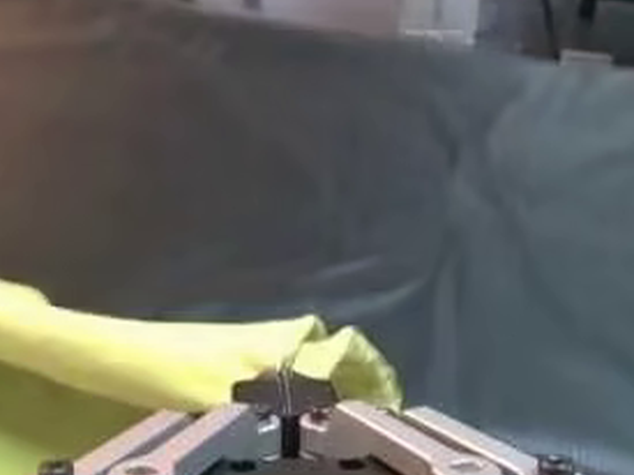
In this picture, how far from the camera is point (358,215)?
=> Point (358,215) appears at a camera distance of 39.8cm.
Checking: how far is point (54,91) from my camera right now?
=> Along the camera's viewing axis, point (54,91) is 47.2cm out.
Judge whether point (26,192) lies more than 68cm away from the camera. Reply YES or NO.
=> NO
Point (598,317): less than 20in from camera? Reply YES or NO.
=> YES
